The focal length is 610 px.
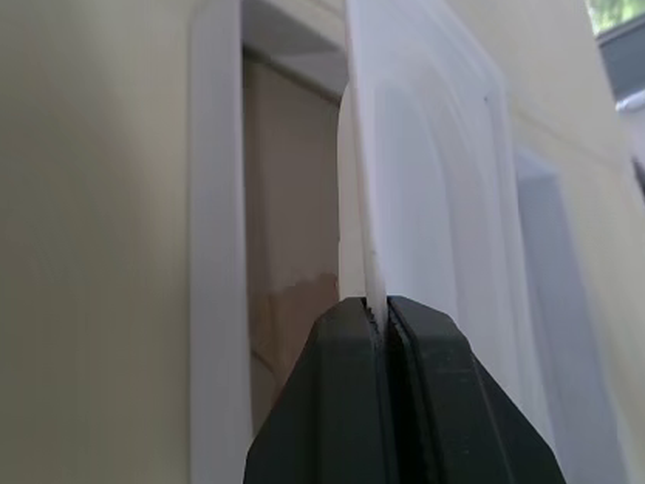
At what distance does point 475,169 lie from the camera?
199 mm

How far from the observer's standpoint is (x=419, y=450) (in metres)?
0.062

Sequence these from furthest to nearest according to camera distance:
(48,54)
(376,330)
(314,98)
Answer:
(314,98), (48,54), (376,330)

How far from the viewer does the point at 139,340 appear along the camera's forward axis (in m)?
0.117

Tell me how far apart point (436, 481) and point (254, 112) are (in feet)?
0.385

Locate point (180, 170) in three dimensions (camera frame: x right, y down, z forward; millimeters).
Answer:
(-31, -16, 134)

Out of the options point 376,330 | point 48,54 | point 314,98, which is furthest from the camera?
point 314,98

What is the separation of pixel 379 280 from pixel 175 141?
0.065 metres

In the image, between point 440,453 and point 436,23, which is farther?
point 436,23

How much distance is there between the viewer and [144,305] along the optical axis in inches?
4.72

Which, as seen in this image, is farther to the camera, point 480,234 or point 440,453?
point 480,234

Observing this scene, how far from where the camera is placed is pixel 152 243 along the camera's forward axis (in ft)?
0.411

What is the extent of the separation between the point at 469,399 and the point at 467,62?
0.167m

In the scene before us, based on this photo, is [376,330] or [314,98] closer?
[376,330]

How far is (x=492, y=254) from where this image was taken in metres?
0.202

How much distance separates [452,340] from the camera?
0.247ft

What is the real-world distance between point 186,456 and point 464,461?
0.073 m

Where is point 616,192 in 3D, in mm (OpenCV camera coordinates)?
(223, -37, 460)

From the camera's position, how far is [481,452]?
0.061 meters

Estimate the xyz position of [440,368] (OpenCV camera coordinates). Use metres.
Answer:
(0.014, 0.015, 0.070)

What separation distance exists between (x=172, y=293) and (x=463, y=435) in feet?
0.256

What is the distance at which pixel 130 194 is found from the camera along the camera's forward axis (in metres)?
0.125
